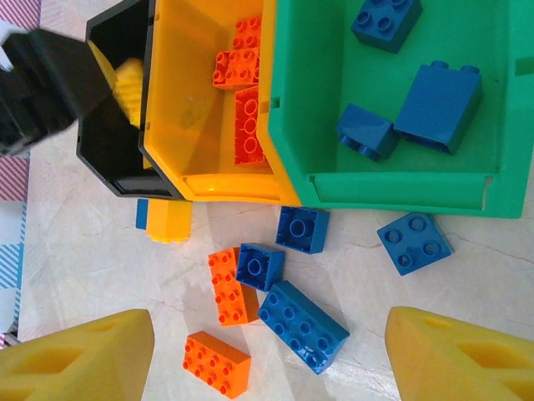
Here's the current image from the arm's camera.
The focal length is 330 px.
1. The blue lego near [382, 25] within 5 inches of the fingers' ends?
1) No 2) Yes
1
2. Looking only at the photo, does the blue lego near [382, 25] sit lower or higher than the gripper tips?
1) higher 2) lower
1
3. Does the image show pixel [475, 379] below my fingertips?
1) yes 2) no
1
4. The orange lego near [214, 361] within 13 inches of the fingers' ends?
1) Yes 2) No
1
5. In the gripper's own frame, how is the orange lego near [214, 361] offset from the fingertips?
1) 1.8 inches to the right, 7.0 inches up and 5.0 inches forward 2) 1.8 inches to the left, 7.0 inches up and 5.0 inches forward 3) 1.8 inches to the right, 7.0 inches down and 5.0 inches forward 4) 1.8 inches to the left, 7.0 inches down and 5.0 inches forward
4
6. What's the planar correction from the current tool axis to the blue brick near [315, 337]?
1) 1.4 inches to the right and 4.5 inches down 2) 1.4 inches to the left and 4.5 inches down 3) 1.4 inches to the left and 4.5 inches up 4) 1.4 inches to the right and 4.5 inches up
1
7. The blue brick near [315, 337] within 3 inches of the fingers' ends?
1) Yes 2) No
2
